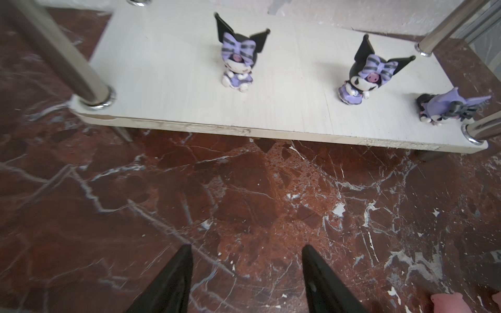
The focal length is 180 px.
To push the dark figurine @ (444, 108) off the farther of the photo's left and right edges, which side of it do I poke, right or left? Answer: right
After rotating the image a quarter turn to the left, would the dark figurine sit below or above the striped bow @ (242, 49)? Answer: above
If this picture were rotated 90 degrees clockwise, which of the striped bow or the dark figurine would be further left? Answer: the dark figurine
